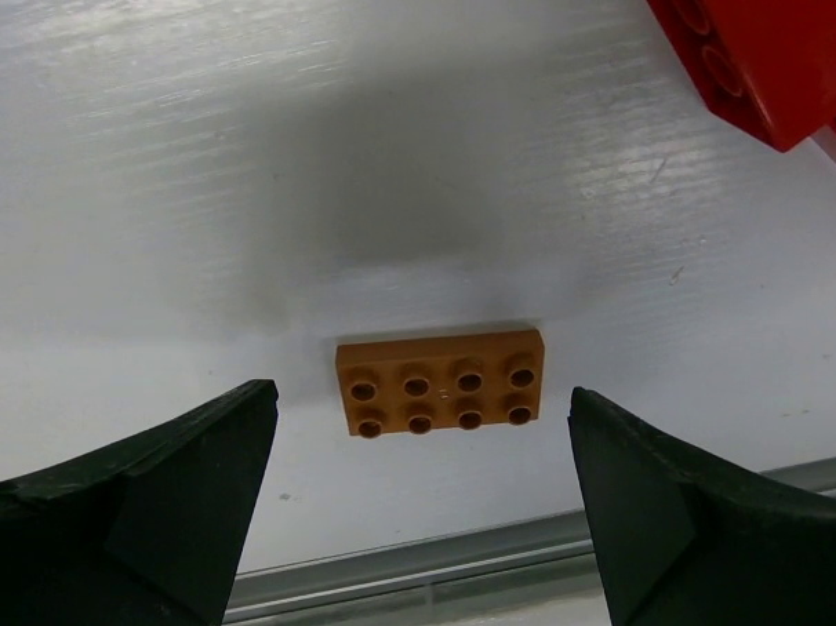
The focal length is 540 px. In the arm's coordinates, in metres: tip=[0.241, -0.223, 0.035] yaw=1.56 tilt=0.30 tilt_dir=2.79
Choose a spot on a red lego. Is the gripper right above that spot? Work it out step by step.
Red lego: at (777, 68)
Spot straight below the gripper: (415, 359)
Error right in the picture ≈ 0.068 m
Error up in the picture ≈ 0.084 m
Picture right, in the arm's axes = (cos(yaw), sin(yaw)) = (cos(1.56), sin(1.56)) = (0.011, 1.000)
Picture up, in the arm's axes = (-sin(yaw), cos(yaw)) = (-1.000, 0.011)
Move = error right × picture right + error up × picture up = 0.068 × (0.011, 1.000) + 0.084 × (-1.000, 0.011) = (-0.083, 0.069) m
Goal = tip + move = (0.241, -0.223) + (-0.083, 0.069) = (0.158, -0.154) m
Distance to move = √((-0.083)² + 0.069²) = 0.108 m
Lined up (within 0.02 m)? 0.108 ≥ 0.02, so no
